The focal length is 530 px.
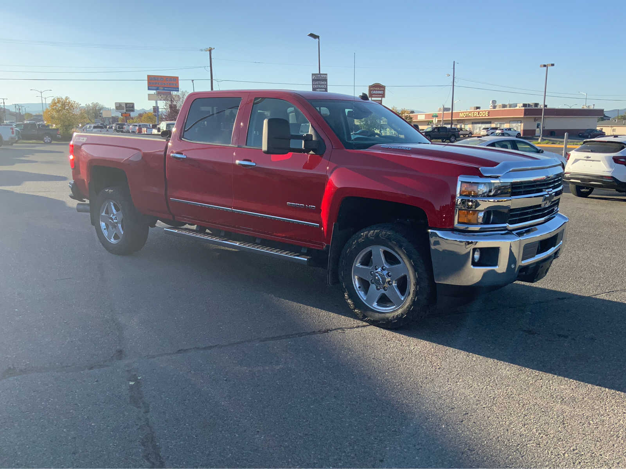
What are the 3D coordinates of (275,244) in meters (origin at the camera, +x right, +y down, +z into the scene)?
(-0.38, 0.10, 5.41)

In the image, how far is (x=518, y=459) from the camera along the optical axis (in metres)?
2.79

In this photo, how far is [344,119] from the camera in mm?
5152

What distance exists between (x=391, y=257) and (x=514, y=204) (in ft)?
3.53

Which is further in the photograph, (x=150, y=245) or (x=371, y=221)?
(x=150, y=245)

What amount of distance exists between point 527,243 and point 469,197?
25.9 inches

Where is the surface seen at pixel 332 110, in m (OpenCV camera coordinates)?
(0.19, -1.22, 5.23)

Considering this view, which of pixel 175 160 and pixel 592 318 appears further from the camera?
pixel 175 160

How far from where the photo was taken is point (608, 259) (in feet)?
22.7

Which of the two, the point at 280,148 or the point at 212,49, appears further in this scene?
the point at 212,49

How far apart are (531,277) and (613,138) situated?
9.80 m

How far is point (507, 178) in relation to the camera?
409 centimetres

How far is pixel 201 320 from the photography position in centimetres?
472

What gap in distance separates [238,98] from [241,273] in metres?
1.98

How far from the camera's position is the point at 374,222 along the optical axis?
191 inches

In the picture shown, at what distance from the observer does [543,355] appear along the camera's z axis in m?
4.07

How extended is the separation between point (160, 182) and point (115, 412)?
348cm

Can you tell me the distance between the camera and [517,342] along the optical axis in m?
4.31

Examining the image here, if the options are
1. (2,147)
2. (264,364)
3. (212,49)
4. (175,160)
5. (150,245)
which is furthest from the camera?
(212,49)

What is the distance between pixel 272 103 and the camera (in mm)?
5406

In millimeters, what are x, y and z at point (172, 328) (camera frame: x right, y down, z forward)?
(-1196, 803, 4523)

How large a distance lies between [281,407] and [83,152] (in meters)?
5.26

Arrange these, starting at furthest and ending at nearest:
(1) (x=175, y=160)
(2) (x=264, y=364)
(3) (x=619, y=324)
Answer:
(1) (x=175, y=160)
(3) (x=619, y=324)
(2) (x=264, y=364)
